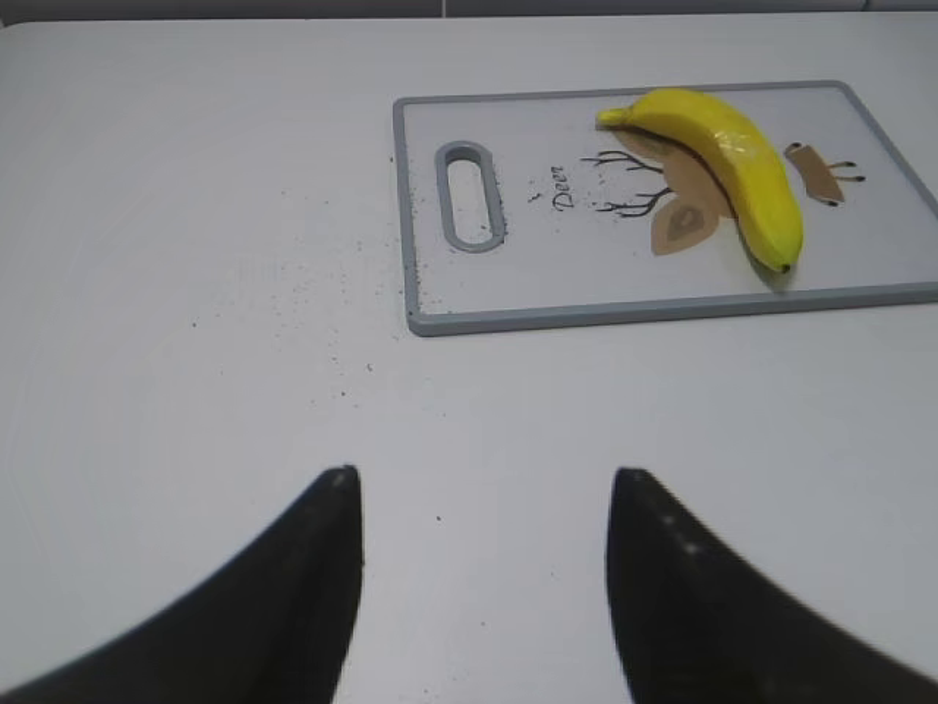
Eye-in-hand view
the cutting board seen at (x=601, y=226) lateral offset relative to the gripper:
Right: 8 centimeters.
required lateral move for the banana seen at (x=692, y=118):
Right.
approach-axis distance from fingertips to the banana:
40 centimeters.
